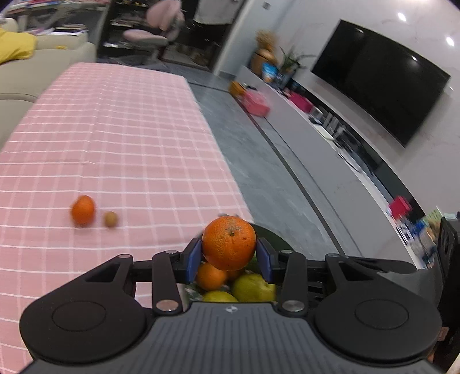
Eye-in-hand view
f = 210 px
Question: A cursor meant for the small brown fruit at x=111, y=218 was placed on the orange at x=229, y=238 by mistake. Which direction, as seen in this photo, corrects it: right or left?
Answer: left

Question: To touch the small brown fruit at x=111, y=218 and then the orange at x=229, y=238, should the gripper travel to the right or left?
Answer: right

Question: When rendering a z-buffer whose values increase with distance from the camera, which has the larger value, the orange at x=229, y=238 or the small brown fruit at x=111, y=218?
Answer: the small brown fruit

